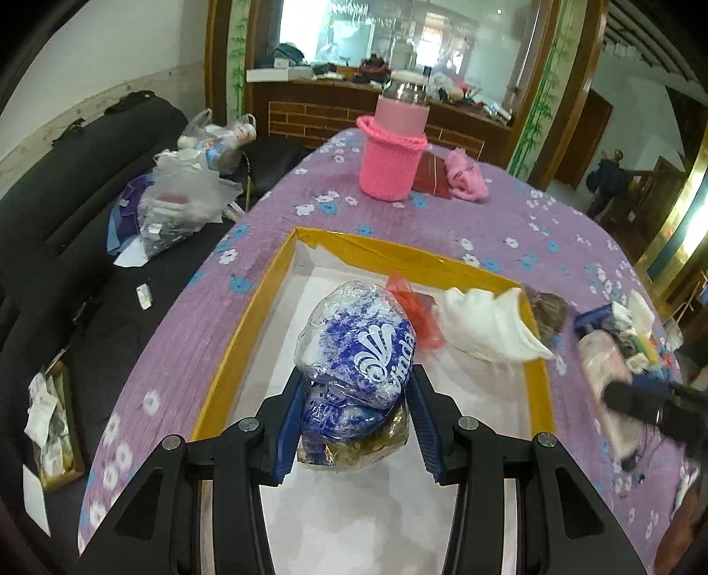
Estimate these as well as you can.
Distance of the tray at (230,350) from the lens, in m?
0.154 metres
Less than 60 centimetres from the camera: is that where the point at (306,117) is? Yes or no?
No
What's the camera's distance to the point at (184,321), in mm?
201 millimetres
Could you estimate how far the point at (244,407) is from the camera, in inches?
6.6 inches
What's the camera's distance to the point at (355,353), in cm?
10.3 centimetres
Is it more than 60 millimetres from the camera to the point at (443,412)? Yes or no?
Yes
